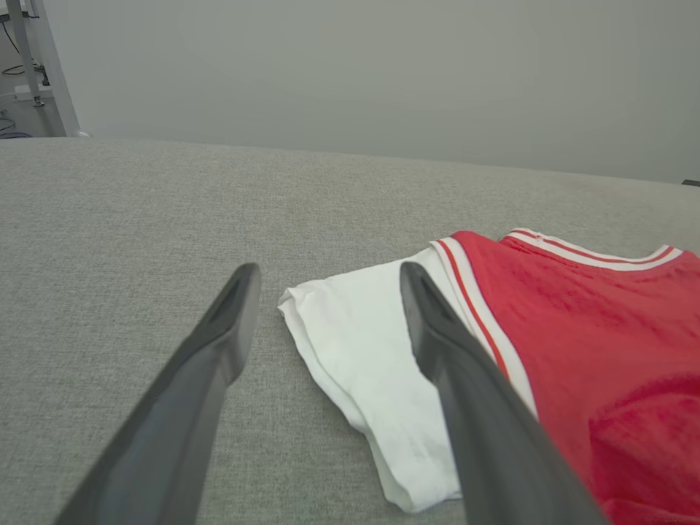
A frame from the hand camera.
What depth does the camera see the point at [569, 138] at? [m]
0.647 metres

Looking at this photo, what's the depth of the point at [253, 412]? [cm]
16.1 centimetres

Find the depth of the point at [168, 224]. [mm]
242 millimetres

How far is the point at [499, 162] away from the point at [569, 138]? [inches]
4.8 inches

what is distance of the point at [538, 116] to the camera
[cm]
61.7 centimetres

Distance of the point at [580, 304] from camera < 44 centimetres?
yes

